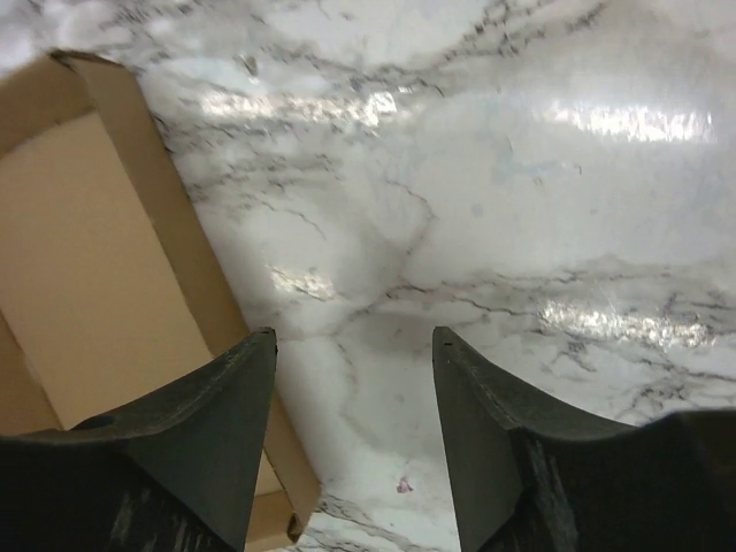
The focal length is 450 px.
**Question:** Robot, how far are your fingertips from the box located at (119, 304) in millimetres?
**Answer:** 128 mm

